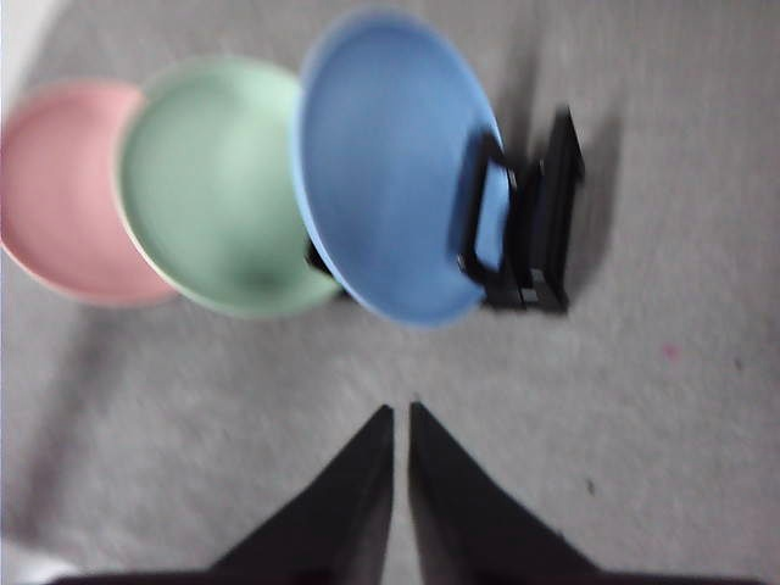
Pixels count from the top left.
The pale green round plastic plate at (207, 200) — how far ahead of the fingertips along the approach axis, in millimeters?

308 mm.

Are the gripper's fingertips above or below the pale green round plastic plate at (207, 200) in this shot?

Below.

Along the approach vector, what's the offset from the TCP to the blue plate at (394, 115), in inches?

10.4 in.

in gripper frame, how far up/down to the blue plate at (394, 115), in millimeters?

50 mm up.

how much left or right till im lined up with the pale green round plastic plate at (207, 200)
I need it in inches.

5.7 in to the left.

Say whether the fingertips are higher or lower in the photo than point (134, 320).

Lower.

